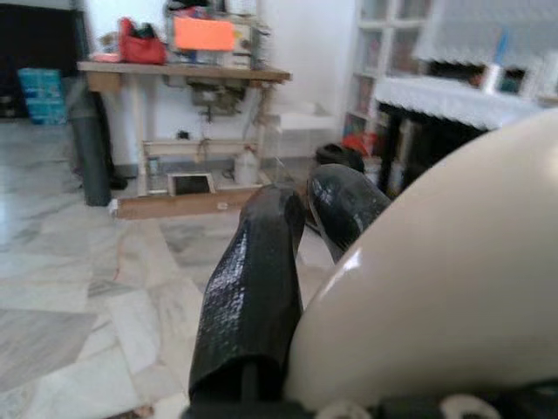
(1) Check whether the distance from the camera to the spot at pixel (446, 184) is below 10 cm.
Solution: yes
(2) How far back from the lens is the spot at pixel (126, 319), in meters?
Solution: about 1.17 m
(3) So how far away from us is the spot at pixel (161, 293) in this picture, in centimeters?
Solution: about 130 cm
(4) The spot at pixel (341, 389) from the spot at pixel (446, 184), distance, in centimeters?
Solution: about 5 cm
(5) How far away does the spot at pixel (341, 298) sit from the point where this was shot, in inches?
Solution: about 3 in
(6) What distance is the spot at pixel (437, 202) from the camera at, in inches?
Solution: about 3 in
